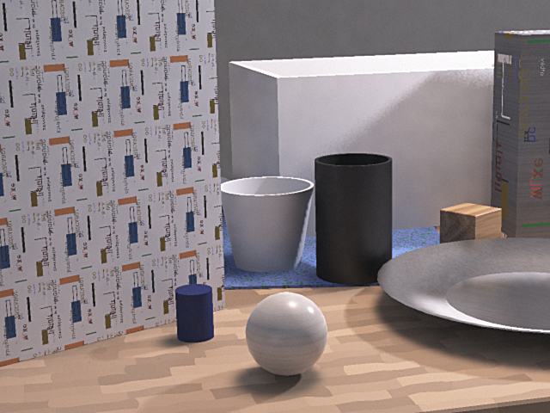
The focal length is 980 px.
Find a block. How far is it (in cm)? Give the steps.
Position in the image: (469, 223)
Edges: (440, 224), (500, 219)
Span in the image = √((500 - 440)² + (224 - 219)²) = 60 px
True span ≈ 5.8 cm
Depth = focal length · true span / span in the image = 980 · 5.8 / 60 = 94.7 cm
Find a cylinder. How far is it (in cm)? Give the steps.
Position in the image: (194, 313)
Edges: (193, 284), (195, 342)
Span in the image = √((195 - 193)² + (342 - 284)²) = 58 px
True span ≈ 4.5 cm
Depth = focal length · true span / span in the image = 980 · 4.5 / 58 = 76.0 cm
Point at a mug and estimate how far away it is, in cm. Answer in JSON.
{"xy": [353, 217], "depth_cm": 85.5}
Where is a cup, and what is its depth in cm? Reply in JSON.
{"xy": [266, 221], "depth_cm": 89.3}
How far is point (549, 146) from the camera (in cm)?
98.8
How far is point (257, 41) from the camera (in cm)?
438.7
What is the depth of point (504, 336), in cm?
73.8
